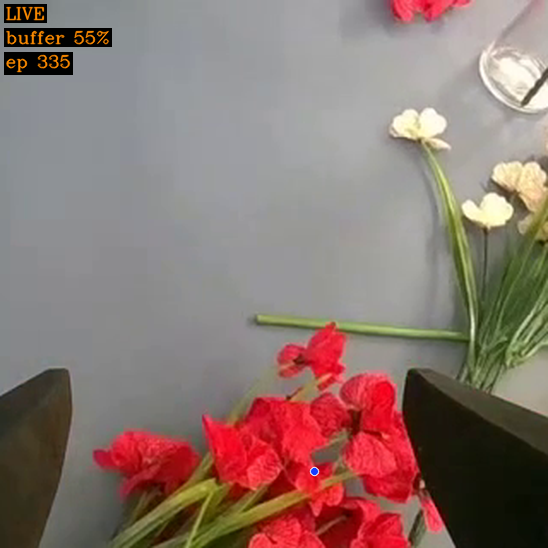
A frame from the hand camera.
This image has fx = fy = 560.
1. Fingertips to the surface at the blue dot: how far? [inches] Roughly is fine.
3 in
